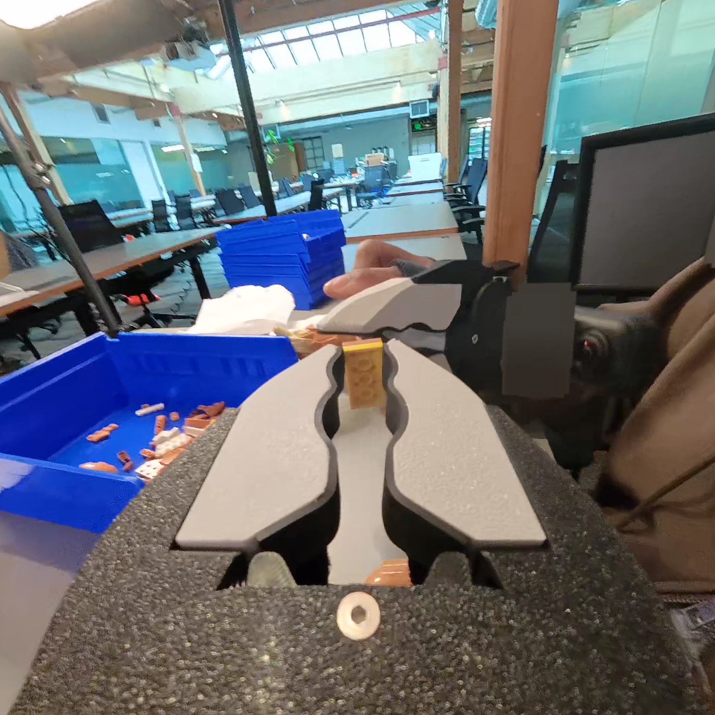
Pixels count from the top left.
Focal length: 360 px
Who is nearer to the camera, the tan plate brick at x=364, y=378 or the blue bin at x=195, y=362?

The tan plate brick.

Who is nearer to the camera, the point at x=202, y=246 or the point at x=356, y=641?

The point at x=356, y=641.

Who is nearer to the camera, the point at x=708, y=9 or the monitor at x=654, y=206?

The monitor at x=654, y=206.

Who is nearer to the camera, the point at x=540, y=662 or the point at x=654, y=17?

The point at x=540, y=662.

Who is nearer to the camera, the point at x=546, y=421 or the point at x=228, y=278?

The point at x=546, y=421.

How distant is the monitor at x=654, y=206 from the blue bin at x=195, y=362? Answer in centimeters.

About 85.0 centimetres.

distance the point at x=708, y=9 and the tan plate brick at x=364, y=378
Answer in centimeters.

About 370.9 centimetres.

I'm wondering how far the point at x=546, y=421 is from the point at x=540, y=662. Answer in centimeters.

About 38.4 centimetres.

